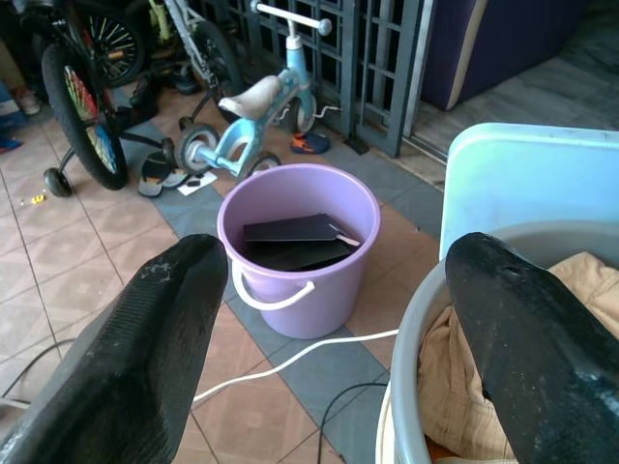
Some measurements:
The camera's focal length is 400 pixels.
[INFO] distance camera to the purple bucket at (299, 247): 81.8 centimetres.
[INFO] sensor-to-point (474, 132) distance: 36.1 centimetres.
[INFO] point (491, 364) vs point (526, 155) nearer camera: Point (491, 364).
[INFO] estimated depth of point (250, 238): 81.9 centimetres.
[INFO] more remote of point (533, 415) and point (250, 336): Point (250, 336).
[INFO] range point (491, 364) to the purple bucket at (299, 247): 74.0 centimetres.
